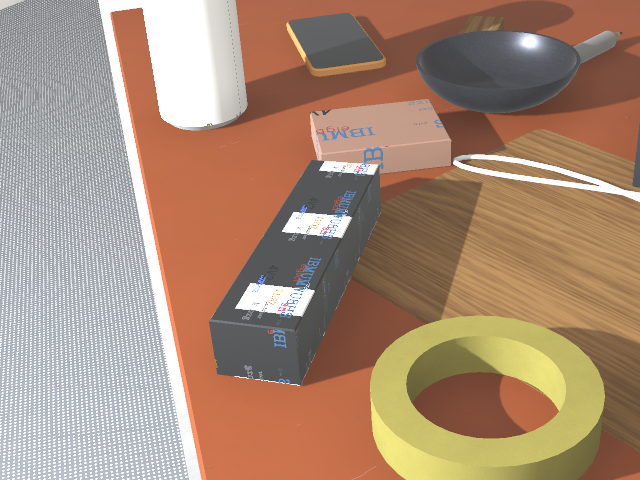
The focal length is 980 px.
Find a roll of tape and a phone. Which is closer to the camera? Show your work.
Roll of tape: pixel (488, 354), depth ≈ 50.8 cm
Phone: pixel (335, 45), depth ≈ 92.3 cm
Depths: 50.8 < 92.3
Closer to the camera: roll of tape
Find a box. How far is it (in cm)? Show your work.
Location: (383, 136)
Edges: (314, 146), (446, 131)
Apparent size = √((446 - 314)² + (146 - 131)²) = 133 px
Real size ≈ 9.7 cm
Distance from the camera = focal length × real size / apparent size = 980 × 9.7 / 133 = 71.5 cm
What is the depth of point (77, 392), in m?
1.940
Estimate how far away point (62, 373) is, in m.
1.995
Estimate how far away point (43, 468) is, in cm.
176.4
